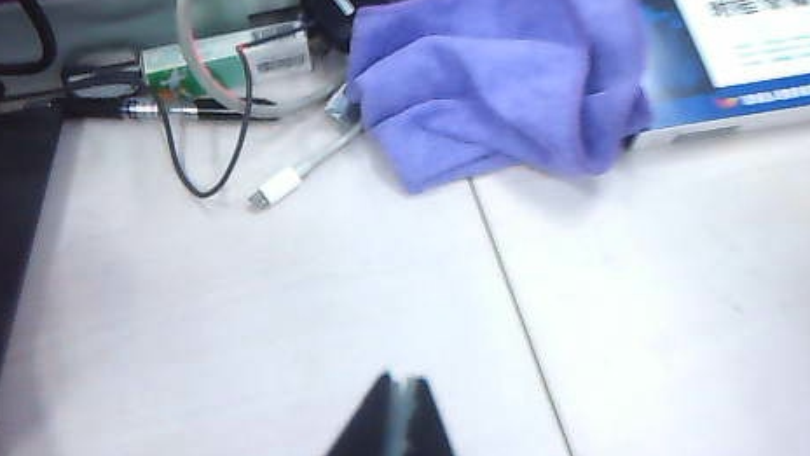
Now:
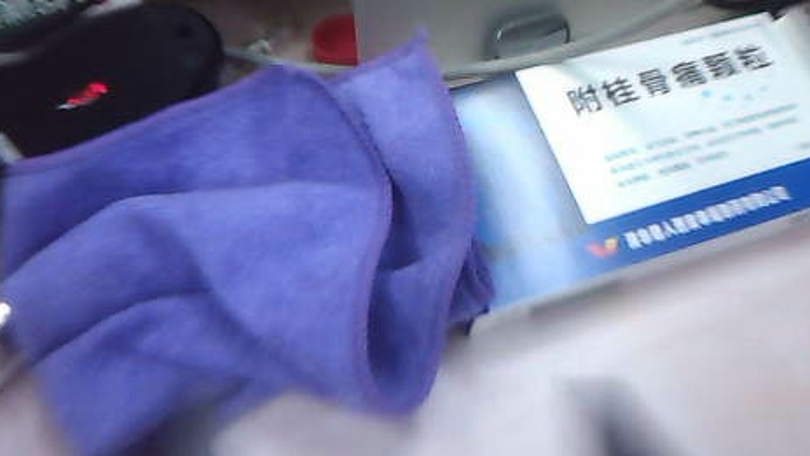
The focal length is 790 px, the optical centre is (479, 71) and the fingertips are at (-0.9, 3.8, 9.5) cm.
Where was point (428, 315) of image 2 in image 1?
[614, 120]
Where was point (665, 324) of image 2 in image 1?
[766, 158]
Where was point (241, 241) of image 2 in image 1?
[497, 67]
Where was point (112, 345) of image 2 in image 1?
[418, 121]
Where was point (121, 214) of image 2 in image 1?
[426, 44]
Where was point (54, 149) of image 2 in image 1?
[380, 4]
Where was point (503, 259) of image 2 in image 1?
[657, 102]
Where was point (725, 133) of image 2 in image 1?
out of view
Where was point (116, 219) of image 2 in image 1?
[423, 47]
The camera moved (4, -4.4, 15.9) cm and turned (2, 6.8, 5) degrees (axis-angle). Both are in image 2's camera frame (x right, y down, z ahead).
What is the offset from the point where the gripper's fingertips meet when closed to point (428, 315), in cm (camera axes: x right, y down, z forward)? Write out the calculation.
In image 1: (614, 120)
Lens distortion: small
With the camera's turn undone = (614, 120) rotated by (-2, -6.8, -5) degrees = (524, 139)
Parallax in y = 139 − 315 = -176 px
Pixels from centre = 139 − 71 = 68 px
Depth = (focal length × move down − pixels from centre × move ahead) ÷ parallax = (790 × (-4.4) − 68 × 15.9) ÷ (-176) = (-3476 − 1081.2) ÷ (-176) = -4557.2 ÷ (-176) = 25.9 cm
Right of the camera = (x − centre x) × depth ÷ focal length = (428 − 479) × 25.9 ÷ 790 = -1.7 cm
Down from the camera = (y − centre y) × depth ÷ focal length = (315 − 71) × 25.9 ÷ 790 = 8.0 cm
Offset = (right, down, depth) − fingertips = (-1.7, 8.0, 25.9) − (-0.9, 3.8, 9.5) = (-0.8, 4.2, 16.4) cm
Would closing now pinch that exact spot? no
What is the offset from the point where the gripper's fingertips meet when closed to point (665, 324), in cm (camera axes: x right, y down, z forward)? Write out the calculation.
In image 1: (766, 158)
Lens distortion: small
With the camera's turn undone = (766, 158) rotated by (-2, -6.8, -5) degrees = (672, 162)
Parallax in y = 162 − 324 = -162 px
Pixels from centre = 162 − 71 = 91 px
Depth = (focal length × move down − pixels from centre × move ahead) ÷ parallax = (790 × (-4.4) − 91 × 15.9) ÷ (-162) = (-3476 − 1446.9) ÷ (-162) = -4922.9 ÷ (-162) = 30.4 cm
Right of the camera = (x − centre x) × depth ÷ focal length = (665 − 479) × 30.4 ÷ 790 = 7.2 cm
Down from the camera = (y − centre y) × depth ÷ focal length = (324 − 71) × 30.4 ÷ 790 = 9.7 cm
Offset = (right, down, depth) − fingertips = (7.2, 9.7, 30.4) − (-0.9, 3.8, 9.5) = (8.1, 5.9, 20.9) cm
Would closing now pinch that exact spot? no
